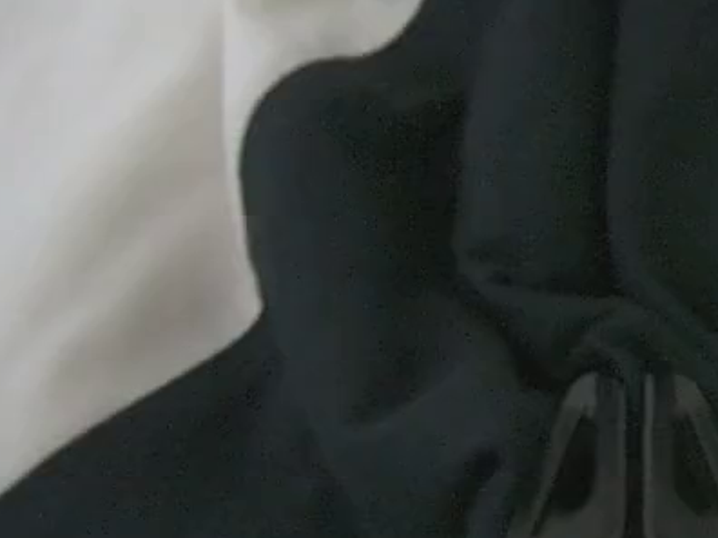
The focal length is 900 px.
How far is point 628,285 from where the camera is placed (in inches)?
4.17

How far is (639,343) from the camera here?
0.103 metres

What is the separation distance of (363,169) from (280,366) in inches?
1.08

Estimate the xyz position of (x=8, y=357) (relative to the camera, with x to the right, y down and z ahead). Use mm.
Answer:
(-42, 11, 127)

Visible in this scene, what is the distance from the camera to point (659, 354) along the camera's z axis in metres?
0.103

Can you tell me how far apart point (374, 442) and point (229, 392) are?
0.024 metres

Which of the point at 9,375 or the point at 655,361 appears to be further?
the point at 9,375

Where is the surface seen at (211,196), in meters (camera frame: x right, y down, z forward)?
(-0.018, -0.009, 0.126)

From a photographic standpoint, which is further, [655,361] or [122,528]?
[122,528]

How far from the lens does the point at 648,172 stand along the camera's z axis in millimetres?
106

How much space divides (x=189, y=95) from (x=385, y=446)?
55 mm

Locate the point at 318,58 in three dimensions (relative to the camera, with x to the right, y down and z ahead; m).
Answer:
(-0.005, -0.026, 0.118)

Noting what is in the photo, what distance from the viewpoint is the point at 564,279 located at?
108mm

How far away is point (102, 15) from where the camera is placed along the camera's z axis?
142 millimetres

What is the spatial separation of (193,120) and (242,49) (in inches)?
0.49

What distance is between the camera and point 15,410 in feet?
0.408

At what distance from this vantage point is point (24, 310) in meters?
0.127

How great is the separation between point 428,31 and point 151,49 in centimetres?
4.2

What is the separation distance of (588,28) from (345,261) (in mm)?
42

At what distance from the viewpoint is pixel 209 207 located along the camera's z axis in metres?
0.126
